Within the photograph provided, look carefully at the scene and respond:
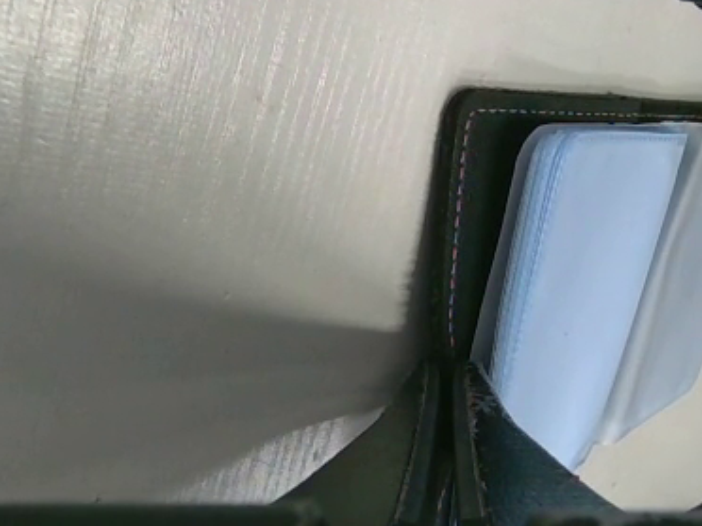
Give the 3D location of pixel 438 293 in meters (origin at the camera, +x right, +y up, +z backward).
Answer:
(0.016, -0.006, -0.137)

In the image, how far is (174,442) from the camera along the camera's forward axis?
0.11 meters

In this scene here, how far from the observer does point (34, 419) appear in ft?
0.32

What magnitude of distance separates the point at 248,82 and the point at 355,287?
41 millimetres

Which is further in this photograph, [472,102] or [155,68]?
[472,102]

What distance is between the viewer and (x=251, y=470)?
126 millimetres

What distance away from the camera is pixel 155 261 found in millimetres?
100

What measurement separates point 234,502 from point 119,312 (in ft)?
0.15

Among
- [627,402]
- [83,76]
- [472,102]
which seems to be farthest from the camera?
[627,402]

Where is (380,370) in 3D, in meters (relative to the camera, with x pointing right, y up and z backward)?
(0.006, -0.020, -0.139)

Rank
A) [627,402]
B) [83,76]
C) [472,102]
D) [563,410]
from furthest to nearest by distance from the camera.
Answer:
[627,402] → [563,410] → [472,102] → [83,76]

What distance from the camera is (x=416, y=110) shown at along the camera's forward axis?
120 millimetres

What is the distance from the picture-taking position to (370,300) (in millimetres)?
130

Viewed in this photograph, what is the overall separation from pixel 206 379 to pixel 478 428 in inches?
1.61

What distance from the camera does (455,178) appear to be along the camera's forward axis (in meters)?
0.13

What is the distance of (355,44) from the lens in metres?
0.11

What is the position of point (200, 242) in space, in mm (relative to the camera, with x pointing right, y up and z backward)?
(-20, 3, -103)

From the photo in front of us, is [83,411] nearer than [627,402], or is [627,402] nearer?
[83,411]

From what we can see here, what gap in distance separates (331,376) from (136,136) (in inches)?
2.22

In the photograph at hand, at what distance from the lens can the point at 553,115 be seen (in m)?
0.14

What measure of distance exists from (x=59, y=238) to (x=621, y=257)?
116 mm

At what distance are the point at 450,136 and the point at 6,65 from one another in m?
0.07

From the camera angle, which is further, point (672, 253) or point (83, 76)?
point (672, 253)
